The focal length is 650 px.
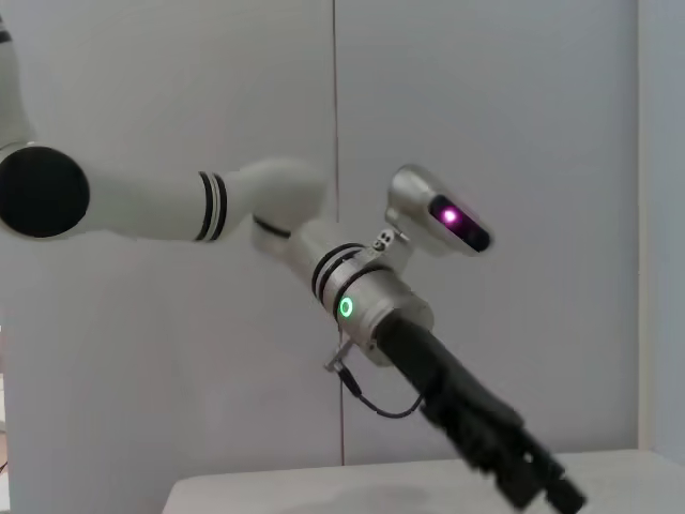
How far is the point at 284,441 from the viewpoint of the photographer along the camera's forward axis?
75.7 centimetres

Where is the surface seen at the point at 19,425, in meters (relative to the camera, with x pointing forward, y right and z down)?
(0.720, -0.363, 0.183)

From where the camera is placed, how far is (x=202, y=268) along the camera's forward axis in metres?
0.737

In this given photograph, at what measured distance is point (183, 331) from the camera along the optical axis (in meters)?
0.737

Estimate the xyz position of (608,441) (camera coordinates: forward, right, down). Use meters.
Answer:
(0.815, 0.322, 0.228)

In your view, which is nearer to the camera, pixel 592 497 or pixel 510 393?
pixel 592 497

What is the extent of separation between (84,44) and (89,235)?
206mm

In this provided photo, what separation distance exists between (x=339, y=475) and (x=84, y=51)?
21.32 inches

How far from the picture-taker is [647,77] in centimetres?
78.3

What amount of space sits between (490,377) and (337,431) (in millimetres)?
197

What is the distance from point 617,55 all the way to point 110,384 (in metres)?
0.704

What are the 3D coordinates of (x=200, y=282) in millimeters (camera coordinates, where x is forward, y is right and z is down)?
(737, -169, 26)

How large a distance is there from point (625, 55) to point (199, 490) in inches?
27.53

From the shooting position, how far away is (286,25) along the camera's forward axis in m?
0.730

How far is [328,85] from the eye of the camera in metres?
0.740

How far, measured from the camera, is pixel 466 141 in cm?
76.9

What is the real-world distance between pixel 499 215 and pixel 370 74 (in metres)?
0.226

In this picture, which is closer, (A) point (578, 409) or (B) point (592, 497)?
(B) point (592, 497)

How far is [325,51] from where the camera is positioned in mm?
737

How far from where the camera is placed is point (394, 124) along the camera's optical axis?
0.754 metres
